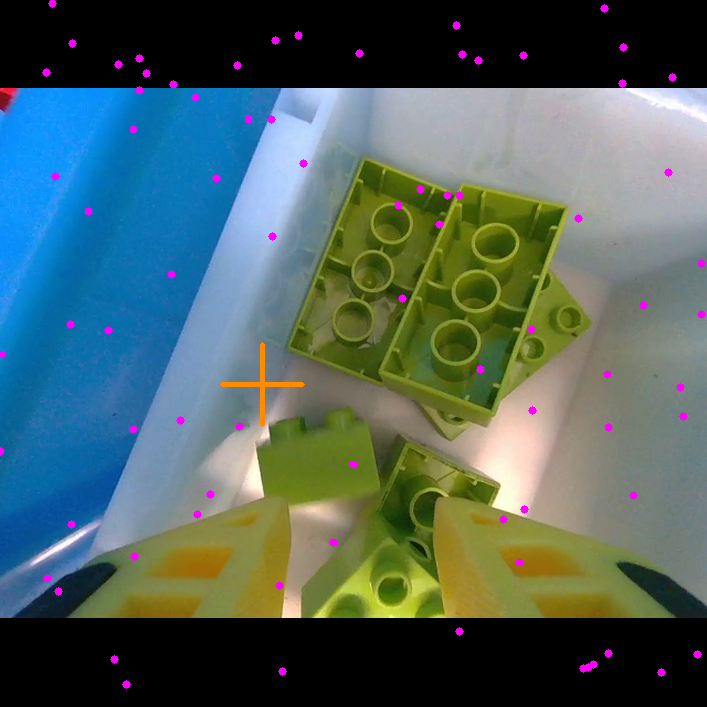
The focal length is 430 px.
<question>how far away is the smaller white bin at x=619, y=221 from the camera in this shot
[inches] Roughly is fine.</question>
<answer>5 inches.</answer>
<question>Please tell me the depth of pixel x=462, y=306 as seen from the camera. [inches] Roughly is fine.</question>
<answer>5 inches.</answer>
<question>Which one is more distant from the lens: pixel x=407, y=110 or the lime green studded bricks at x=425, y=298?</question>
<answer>The lime green studded bricks at x=425, y=298.</answer>
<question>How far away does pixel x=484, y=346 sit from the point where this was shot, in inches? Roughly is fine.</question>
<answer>5 inches.</answer>
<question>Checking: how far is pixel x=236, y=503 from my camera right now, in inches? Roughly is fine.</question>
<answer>6 inches.</answer>
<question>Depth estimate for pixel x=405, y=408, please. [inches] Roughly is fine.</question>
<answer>6 inches.</answer>
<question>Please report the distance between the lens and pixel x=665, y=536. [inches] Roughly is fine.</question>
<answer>4 inches.</answer>
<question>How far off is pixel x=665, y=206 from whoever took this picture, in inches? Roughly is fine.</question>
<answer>5 inches.</answer>
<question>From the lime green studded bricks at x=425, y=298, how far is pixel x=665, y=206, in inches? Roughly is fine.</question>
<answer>3 inches.</answer>
